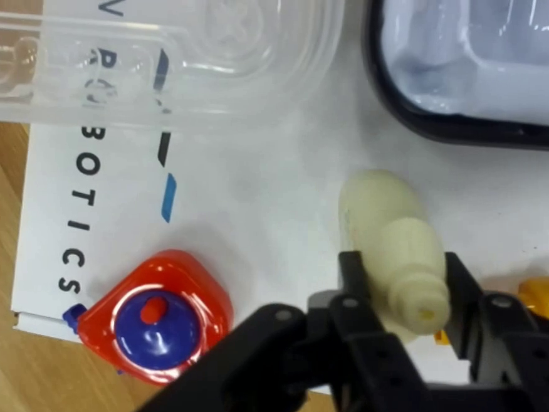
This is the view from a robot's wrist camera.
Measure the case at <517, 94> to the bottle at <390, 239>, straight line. Straight-line distance, the case at <517, 94> to the bottle at <390, 239>: 6.4 centimeters.
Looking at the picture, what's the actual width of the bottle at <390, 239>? To fit around the bottle at <390, 239>, the fingers should spread 2.7 centimeters.
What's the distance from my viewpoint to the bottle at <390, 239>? From where the picture was taken, the bottle at <390, 239> is about 15.3 centimeters away.
